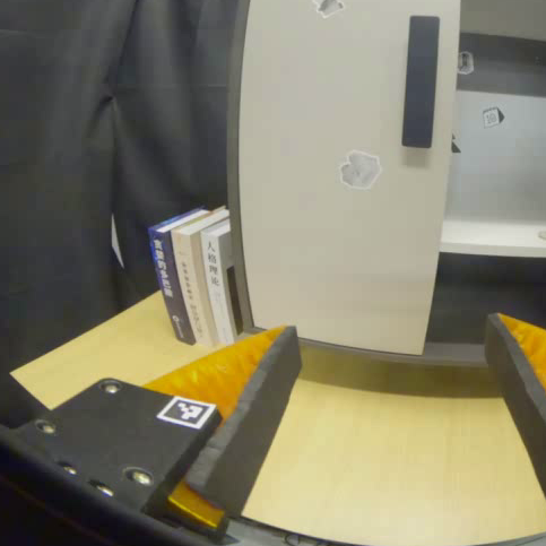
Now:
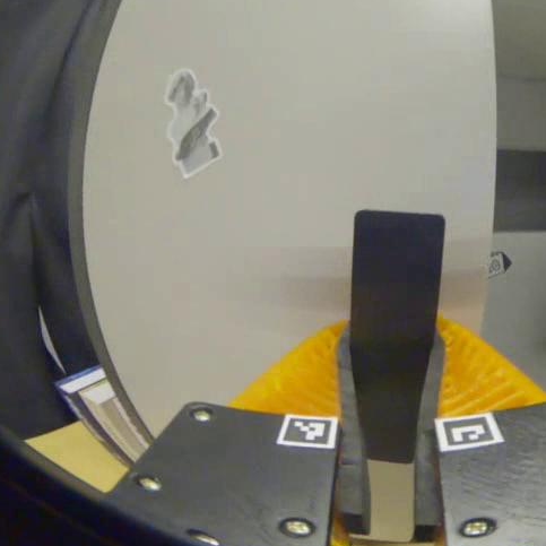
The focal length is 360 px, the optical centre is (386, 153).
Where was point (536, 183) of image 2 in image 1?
[523, 64]
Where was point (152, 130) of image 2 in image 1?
[309, 2]
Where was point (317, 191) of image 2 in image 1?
[391, 21]
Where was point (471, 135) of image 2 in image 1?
[453, 1]
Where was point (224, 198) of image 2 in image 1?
[349, 26]
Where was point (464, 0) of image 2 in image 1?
out of view
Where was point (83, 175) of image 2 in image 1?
[260, 27]
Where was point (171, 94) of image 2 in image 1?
out of view
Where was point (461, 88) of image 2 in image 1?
out of view
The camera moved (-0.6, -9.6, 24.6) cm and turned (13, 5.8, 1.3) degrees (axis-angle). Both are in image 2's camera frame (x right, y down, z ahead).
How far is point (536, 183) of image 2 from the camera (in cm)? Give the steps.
In image 1: (523, 64)
Lens distortion: too large to triangulate
Depth by eye ≈ 46.3 cm
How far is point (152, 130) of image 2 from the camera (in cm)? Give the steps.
In image 1: (309, 2)
Lens distortion: too large to triangulate
Depth by eye ≈ 17.1 cm
